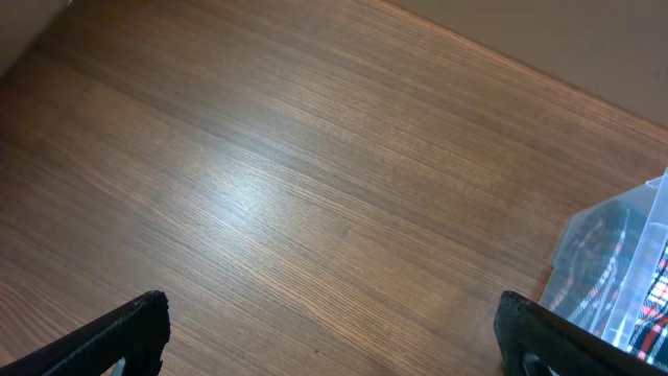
Query: fingertips to the container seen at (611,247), forward component along the tool axis only?
Result: Depth-wise, along the approach, the container lies in front of the fingers by 6in.
Query: Compared with the jaws, is the container on the left or the right?
Result: Measured against the claw, the container lies right.
